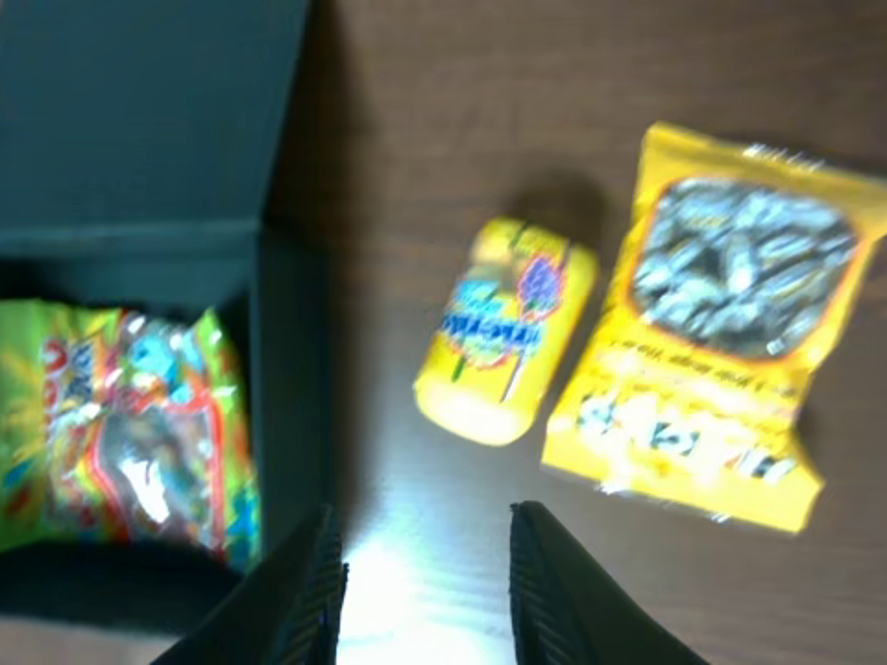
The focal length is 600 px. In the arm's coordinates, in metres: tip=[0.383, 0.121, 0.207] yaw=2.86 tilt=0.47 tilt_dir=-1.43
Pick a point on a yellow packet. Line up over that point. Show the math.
Yellow packet: at (762, 224)
Spot straight below the gripper: (498, 409)
Error right in the image ≈ 0.110 m
Error up in the image ≈ 0.079 m
Image right, in the arm's axes = (cos(yaw), sin(yaw)) = (cos(2.86), sin(2.86)) = (-0.961, 0.278)
Image up, in the arm's axes = (-sin(yaw), cos(yaw)) = (-0.278, -0.961)
Move = error right × image right + error up × image up = 0.110 × (-0.961, 0.278) + 0.079 × (-0.278, -0.961) = (-0.128, -0.045) m
Goal = tip + move = (0.383, 0.121) + (-0.128, -0.045) = (0.255, 0.076) m
Length of the move = √((-0.128)² + (-0.045)²) = 0.136 m
Lined up to begin with (within 0.02 m)? 0.136 ≥ 0.02, so no
